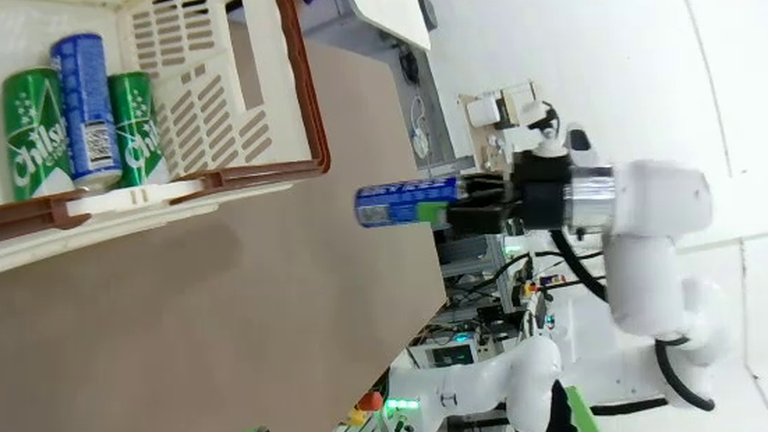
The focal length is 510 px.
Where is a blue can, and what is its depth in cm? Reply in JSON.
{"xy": [406, 202], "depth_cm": 58.5}
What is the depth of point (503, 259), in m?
2.56
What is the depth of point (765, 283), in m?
3.58
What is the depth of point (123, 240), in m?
0.43
